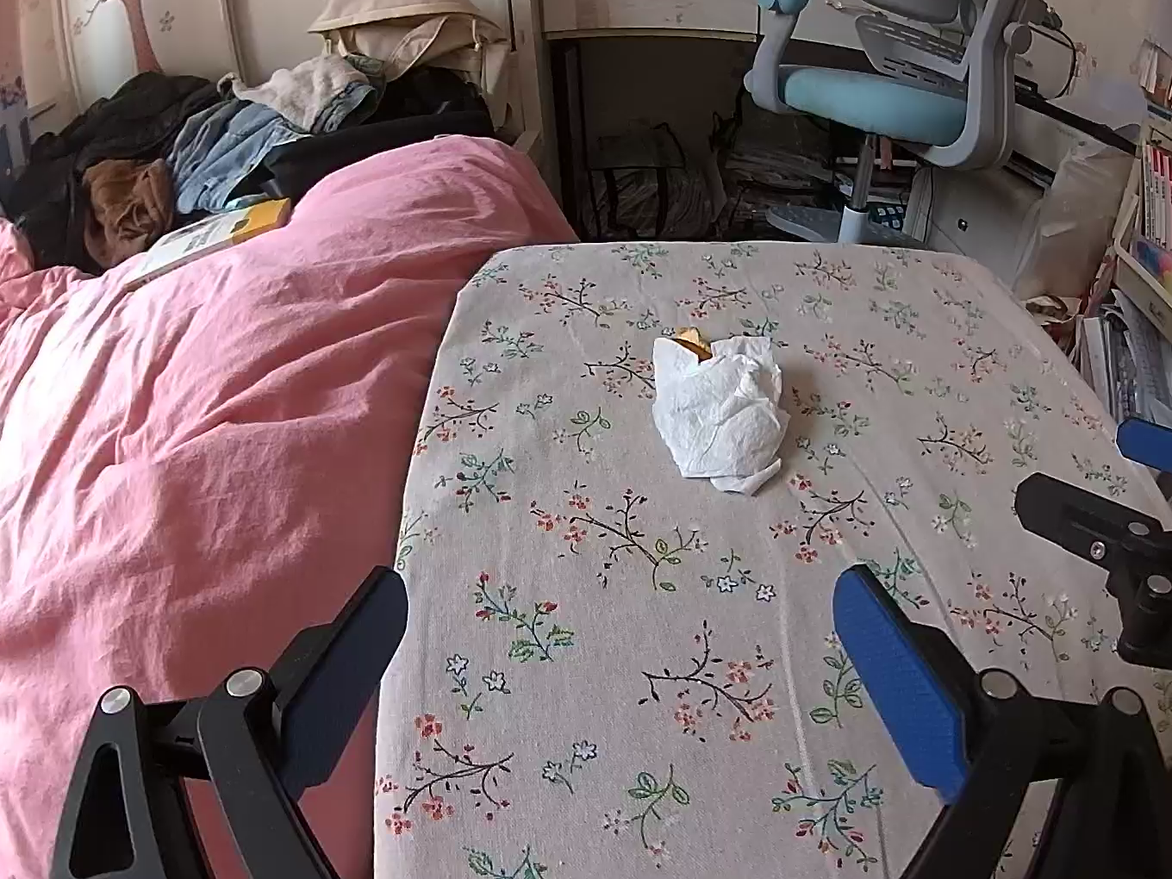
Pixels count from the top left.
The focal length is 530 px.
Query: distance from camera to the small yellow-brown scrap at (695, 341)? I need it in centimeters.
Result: That's 33.3 cm.
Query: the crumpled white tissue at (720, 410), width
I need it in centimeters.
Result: It's about 7.3 cm across.
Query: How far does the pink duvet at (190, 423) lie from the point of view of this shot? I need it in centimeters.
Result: Roughly 25.3 cm from the viewpoint.
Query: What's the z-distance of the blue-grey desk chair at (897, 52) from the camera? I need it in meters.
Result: 0.538 m or so.
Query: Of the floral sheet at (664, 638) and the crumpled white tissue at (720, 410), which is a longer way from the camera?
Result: The farther one is the crumpled white tissue.
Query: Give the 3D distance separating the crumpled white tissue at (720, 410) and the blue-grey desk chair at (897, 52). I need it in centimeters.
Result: Looks like 67.4 cm.
